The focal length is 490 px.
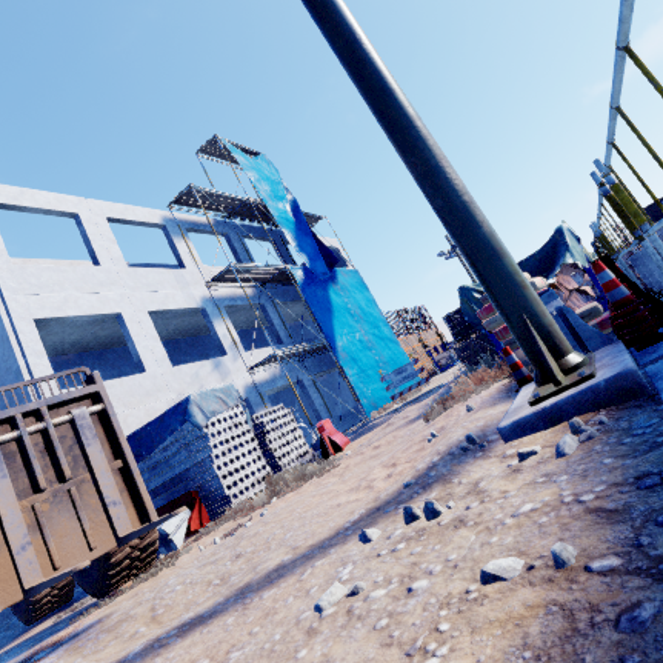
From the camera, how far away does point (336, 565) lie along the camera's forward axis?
3.01 metres

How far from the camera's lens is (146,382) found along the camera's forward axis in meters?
15.7

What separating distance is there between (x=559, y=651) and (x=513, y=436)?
7.74 feet

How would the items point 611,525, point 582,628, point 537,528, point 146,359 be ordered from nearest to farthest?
point 582,628 → point 611,525 → point 537,528 → point 146,359

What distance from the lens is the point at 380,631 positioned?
188cm

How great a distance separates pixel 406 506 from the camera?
10.0ft

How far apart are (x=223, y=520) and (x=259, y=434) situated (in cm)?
293

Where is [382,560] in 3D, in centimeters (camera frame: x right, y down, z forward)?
(26, 116, 263)

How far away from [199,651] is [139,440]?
31.4 feet

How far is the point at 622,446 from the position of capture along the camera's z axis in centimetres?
238

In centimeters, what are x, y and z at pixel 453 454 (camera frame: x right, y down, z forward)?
(93, 93, 387)

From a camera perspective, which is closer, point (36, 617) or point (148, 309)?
point (36, 617)

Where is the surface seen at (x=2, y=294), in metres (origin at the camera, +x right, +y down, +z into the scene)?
(-8.94, -1.05, 13.28)

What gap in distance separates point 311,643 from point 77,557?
15.9 ft

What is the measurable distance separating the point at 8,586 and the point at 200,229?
18604 millimetres

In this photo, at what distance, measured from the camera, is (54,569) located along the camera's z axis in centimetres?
560

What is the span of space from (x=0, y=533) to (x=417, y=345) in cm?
3298

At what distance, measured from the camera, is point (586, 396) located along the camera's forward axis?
327 centimetres

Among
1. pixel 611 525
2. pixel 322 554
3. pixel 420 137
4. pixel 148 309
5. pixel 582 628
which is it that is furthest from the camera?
pixel 148 309

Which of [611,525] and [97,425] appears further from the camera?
[97,425]

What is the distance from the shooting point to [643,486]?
1.87 metres

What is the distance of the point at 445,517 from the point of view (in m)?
2.76

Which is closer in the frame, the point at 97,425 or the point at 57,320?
the point at 97,425
